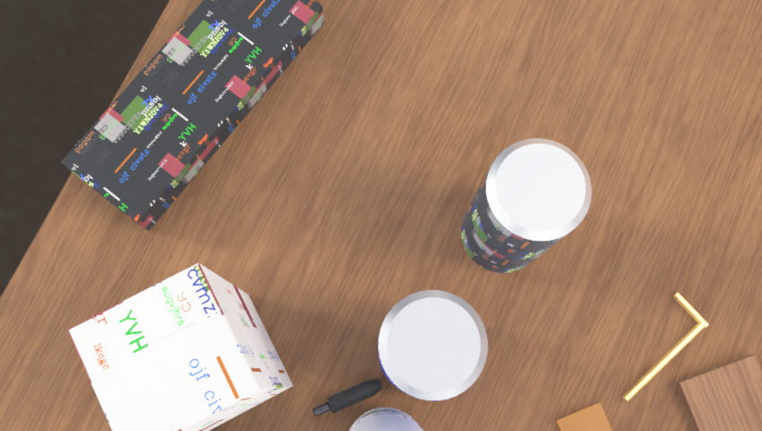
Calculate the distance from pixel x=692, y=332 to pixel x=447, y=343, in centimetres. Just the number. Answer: 21.3
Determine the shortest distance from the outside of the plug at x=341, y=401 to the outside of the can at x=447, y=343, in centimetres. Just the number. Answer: 0.4
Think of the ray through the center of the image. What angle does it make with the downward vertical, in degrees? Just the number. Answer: 11
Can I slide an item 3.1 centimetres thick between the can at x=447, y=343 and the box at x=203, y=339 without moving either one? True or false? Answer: True.
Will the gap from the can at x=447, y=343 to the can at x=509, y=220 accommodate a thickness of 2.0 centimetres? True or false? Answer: True.
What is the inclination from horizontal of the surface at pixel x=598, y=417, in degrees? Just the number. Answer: 0
